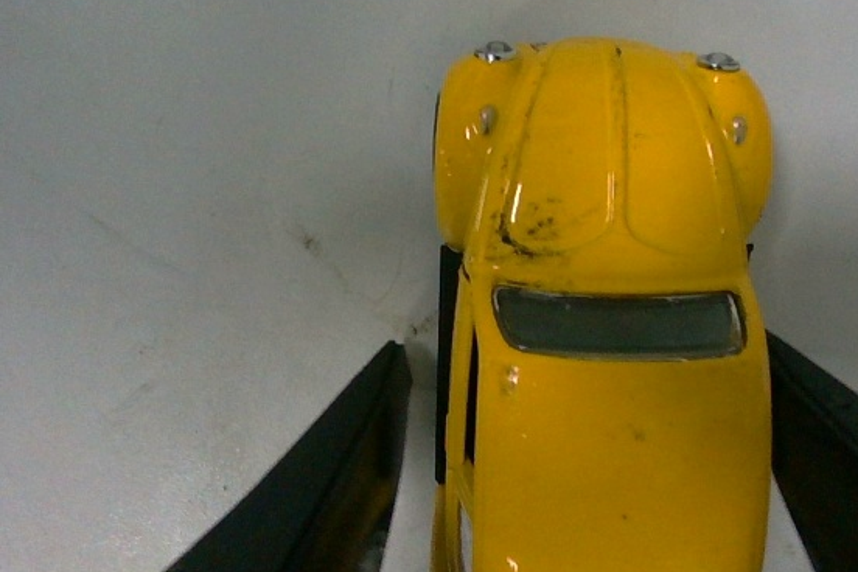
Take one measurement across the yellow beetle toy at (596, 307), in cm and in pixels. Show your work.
Physical span ≈ 3.9 cm
Edges: (454, 307), (757, 308)
Span in pixels = √((757 − 454)² + (308 − 307)²) = 303 px
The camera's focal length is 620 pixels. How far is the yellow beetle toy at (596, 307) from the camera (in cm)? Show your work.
Distance from the camera = focal length × physical span / span in pixels = 620 × 3.9 / 303 = 8.0 cm
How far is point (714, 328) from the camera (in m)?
0.077
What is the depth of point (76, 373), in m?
0.102
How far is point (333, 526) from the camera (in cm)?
7.3
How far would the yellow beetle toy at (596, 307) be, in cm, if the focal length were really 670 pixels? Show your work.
Distance from the camera = focal length × physical span / span in pixels = 670 × 3.9 / 303 = 8.6 cm
